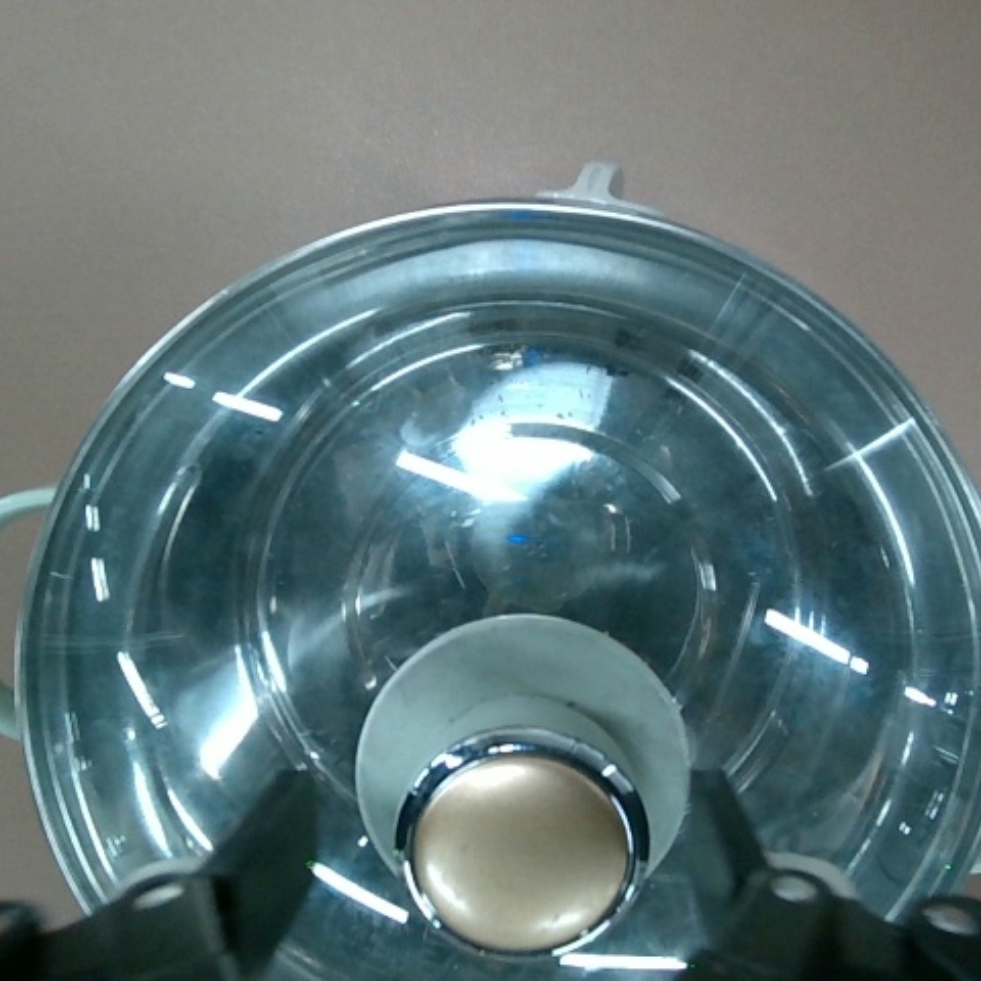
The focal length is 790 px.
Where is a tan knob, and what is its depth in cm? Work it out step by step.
Pixel: (516, 869)
Endpoints: (405, 849), (632, 849)
Size in the image = 632 − 405 = 227 px
Real size ≈ 4.0 cm
Distance = focal length × real size / size in the image = 790 × 4.0 / 227 = 13.9 cm
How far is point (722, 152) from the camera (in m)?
0.303
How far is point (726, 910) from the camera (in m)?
0.117
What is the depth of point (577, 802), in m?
0.137
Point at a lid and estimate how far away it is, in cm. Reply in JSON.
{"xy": [507, 511], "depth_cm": 22.6}
